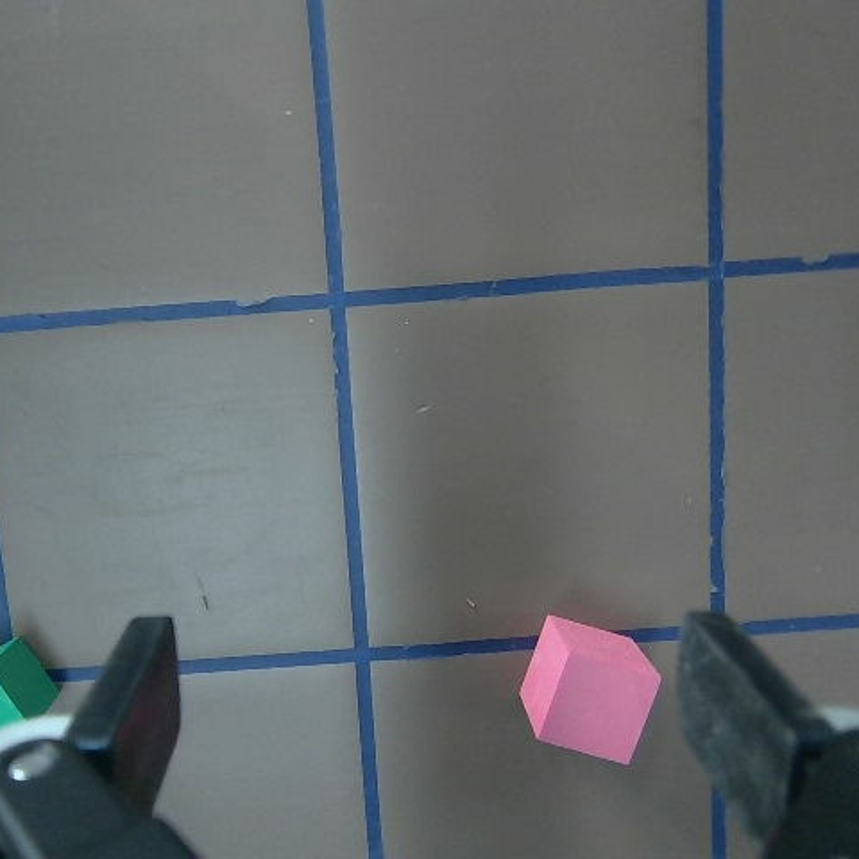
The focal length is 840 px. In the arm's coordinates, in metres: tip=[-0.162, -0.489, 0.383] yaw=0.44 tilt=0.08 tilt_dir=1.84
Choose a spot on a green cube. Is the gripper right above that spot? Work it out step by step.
Green cube: at (4, 688)
Going straight down, the gripper lands at: (391, 411)
Offset right in the picture ≈ -0.243 m
Offset up in the picture ≈ -0.163 m
Picture right, in the arm's axes = (cos(yaw), sin(yaw)) = (cos(0.44), sin(0.44)) = (0.905, 0.426)
Picture up, in the arm's axes = (-sin(yaw), cos(yaw)) = (-0.426, 0.905)
Move = offset right · picture right + offset up · picture up = -0.243 · (0.905, 0.426) + (-0.163) · (-0.426, 0.905) = (-0.150, -0.251) m
New position = tip + move = (-0.162, -0.489) + (-0.150, -0.251) = (-0.312, -0.740) m
Length of the move = √((-0.150)² + (-0.251)²) = 0.292 m
Lined up (within 0.02 m)? 0.292 ≥ 0.02, so no
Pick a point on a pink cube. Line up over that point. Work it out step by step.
Pink cube: at (589, 688)
Going straight down, the gripper lands at: (391, 411)
Offset right in the picture ≈ 0.114 m
Offset up in the picture ≈ -0.159 m
Picture right, in the arm's axes = (cos(yaw), sin(yaw)) = (cos(0.44), sin(0.44)) = (0.905, 0.426)
Picture up, in the arm's axes = (-sin(yaw), cos(yaw)) = (-0.426, 0.905)
Move = offset right · picture right + offset up · picture up = 0.114 · (0.905, 0.426) + (-0.159) · (-0.426, 0.905) = (0.171, -0.095) m
New position = tip + move = (-0.162, -0.489) + (0.171, -0.095) = (0.009, -0.584) m
Length of the move = √(0.171² + (-0.095)²) = 0.196 m
Lined up before the move (within 0.02 m)? 0.196 ≥ 0.02, so no
